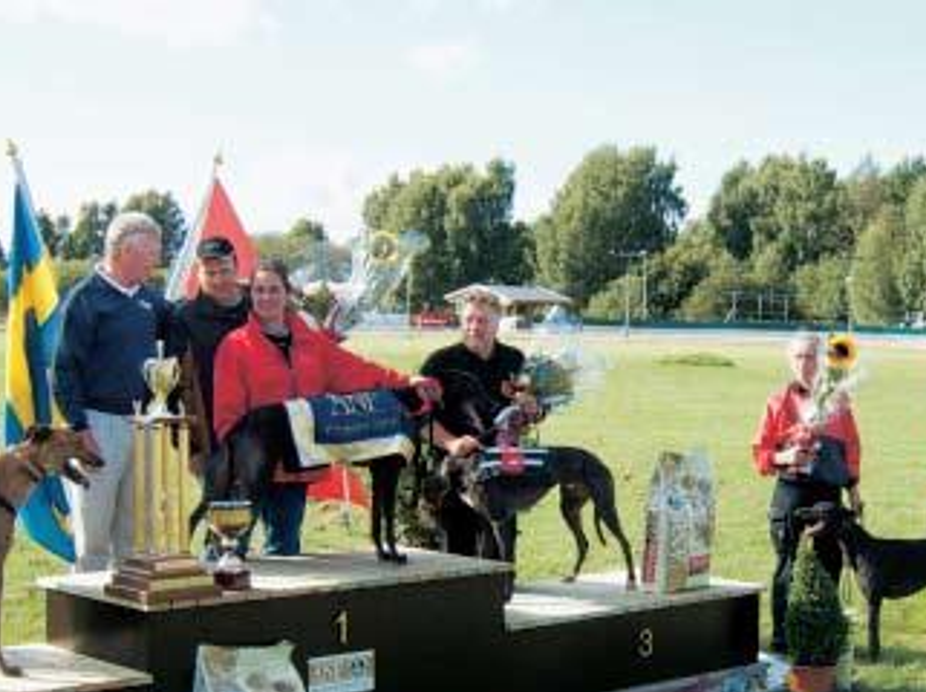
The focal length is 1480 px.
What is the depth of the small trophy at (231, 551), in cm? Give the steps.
Edges: (231, 500), (226, 590)
Real span ≈ 34.3 cm
Span in the image = √((231 - 226)² + (590 - 500)²) = 90 px
Depth = focal length × real span / span in the image = 1480 × 34.3 / 90 = 564.0 cm
